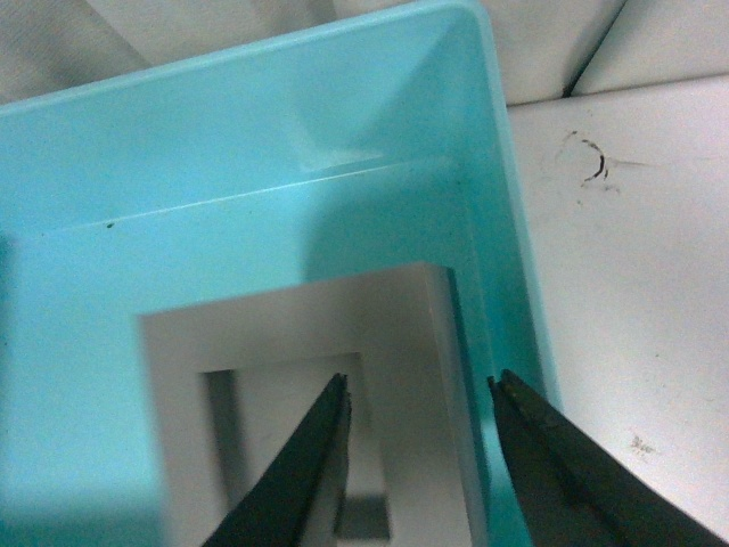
Operator: lateral/vertical alignment correction for the blue box at (337, 148)
[centimeters] Roughly is fine.
Robot: left by 2 / up by 1
Operator: Along the viewing direction, how far away is the blue box at (337, 148) in centimeters? Roughly is fine.
Robot: 23
